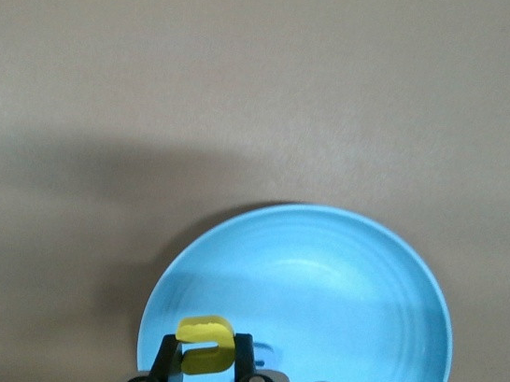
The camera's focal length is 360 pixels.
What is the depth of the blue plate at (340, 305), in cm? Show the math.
Physical span ~ 18.0 cm
Opposite edges: (165, 271), (451, 340)
Span in the image = sqrt((451 - 165)**2 + (340 - 271)**2) = 294 px
Depth = focal length * physical span / span in the image = 360 * 18.0 / 294 = 22.0 cm
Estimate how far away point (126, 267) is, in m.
0.239
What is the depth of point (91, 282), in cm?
24.0
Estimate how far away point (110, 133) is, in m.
0.226
